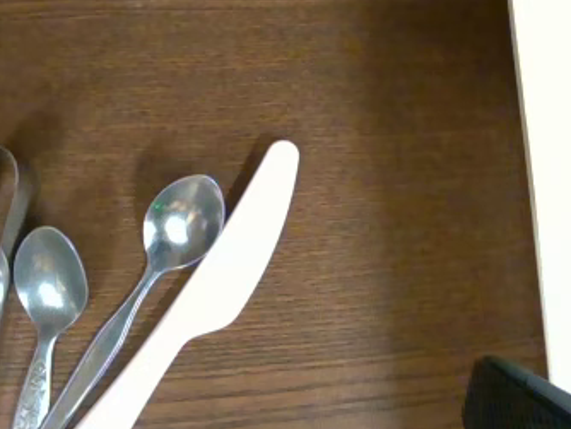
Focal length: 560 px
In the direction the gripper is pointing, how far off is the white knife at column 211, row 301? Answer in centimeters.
Something like 9.8 cm.

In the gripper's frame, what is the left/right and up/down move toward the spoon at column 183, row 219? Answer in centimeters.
To line the gripper up with the spoon at column 183, row 219 in its own frame, it should move 0.7 cm left and 2.3 cm down.

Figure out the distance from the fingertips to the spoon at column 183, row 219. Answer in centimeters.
10.5 cm away.

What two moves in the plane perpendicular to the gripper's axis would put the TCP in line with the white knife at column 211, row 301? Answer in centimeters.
The gripper should go 0.3 cm right and 5.6 cm down.

